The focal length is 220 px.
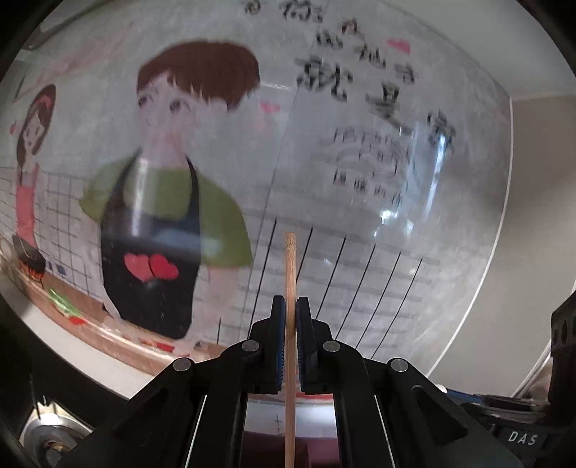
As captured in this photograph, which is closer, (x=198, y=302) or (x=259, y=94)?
(x=259, y=94)

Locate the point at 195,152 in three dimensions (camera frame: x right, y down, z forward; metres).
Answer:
(-0.102, -0.099, 0.212)

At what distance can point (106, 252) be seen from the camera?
0.767 ft

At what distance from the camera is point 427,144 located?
223 millimetres

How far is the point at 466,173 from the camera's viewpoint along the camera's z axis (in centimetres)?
23.6

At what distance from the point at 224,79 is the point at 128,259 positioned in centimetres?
25.3

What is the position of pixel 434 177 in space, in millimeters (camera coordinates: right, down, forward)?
(191, -87, 236)

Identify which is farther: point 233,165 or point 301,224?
point 301,224

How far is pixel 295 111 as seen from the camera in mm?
207

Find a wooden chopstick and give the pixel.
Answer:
[290, 274]

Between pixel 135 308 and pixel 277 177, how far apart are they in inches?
10.74

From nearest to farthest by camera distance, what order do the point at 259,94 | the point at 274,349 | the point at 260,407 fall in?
1. the point at 274,349
2. the point at 259,94
3. the point at 260,407

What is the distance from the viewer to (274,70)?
191 millimetres

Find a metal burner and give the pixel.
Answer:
(50, 436)

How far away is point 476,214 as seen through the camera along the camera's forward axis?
255 millimetres

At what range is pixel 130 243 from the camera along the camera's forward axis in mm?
234

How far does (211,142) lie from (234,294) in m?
0.179

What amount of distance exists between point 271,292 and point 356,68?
0.969 feet

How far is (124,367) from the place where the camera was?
0.877ft
